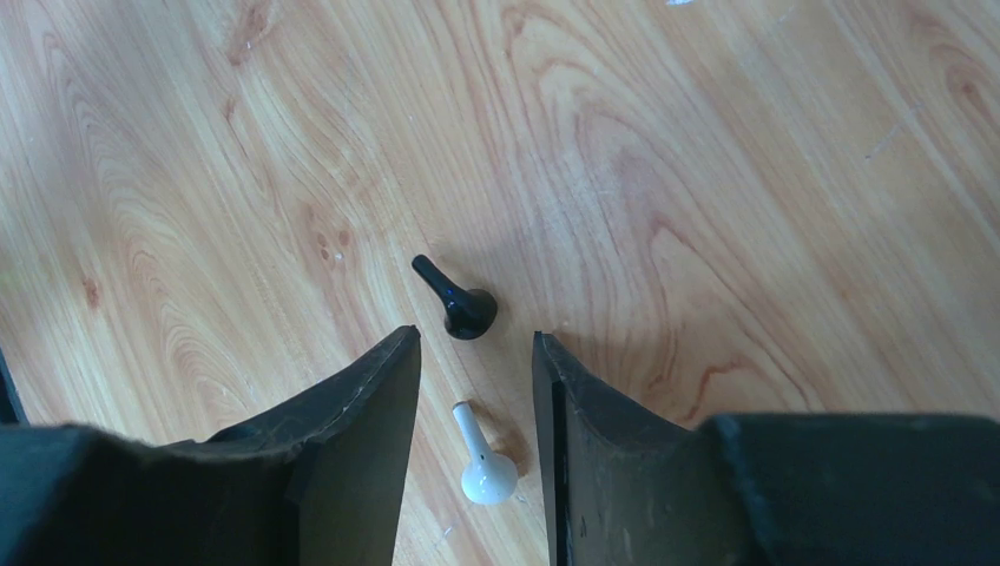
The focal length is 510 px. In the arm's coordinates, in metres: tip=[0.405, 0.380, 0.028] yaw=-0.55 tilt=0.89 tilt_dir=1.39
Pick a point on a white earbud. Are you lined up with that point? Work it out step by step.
White earbud: at (486, 472)
Where the gripper would land if lowered straight down: (488, 336)
Error right in the image: about 0.003 m
Error up in the image: about -0.040 m
Image right, in the arm's axes = (cos(yaw), sin(yaw)) = (cos(-0.55), sin(-0.55)) = (0.853, -0.523)
Image up, in the arm's axes = (-sin(yaw), cos(yaw)) = (0.523, 0.853)
Move = error right * image right + error up * image up = 0.003 * (0.853, -0.523) + (-0.040) * (0.523, 0.853) = (-0.018, -0.036) m
New position = tip + move = (0.405, 0.380) + (-0.018, -0.036) = (0.387, 0.344) m
Length of the move = sqrt((-0.018)^2 + (-0.036)^2) = 0.040 m
Lined up (within 0.02 m)? 0.040 >= 0.02, so no
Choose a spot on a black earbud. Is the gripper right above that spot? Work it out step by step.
Black earbud: at (460, 304)
Where the gripper would land if lowered straight down: (488, 336)
Error right in the image: about -0.006 m
Error up in the image: about 0.010 m
Image right, in the arm's axes = (cos(yaw), sin(yaw)) = (cos(-0.55), sin(-0.55)) = (0.853, -0.523)
Image up, in the arm's axes = (-sin(yaw), cos(yaw)) = (0.523, 0.853)
Move = error right * image right + error up * image up = -0.006 * (0.853, -0.523) + 0.010 * (0.523, 0.853) = (0.000, 0.012) m
New position = tip + move = (0.405, 0.380) + (0.000, 0.012) = (0.405, 0.392) m
Length of the move = sqrt(0.000^2 + 0.012^2) = 0.012 m
Lined up (within 0.02 m)? 0.012 < 0.02, so yes
